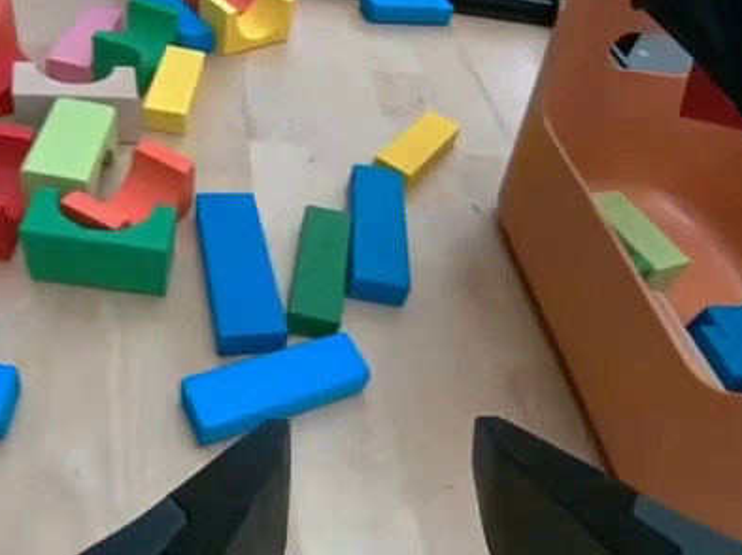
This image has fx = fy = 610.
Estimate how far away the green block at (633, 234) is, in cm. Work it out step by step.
True span ≈ 6.2 cm
Edge pixels: (596, 194), (675, 278)
Apparent span = √((675 − 596)² + (278 − 194)²) = 115 px
Depth = focal length × true span ÷ apparent span = 610 × 6.2 ÷ 115 = 32.9 cm
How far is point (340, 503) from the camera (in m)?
0.228
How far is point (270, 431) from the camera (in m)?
0.100
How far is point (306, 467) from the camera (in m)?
0.235
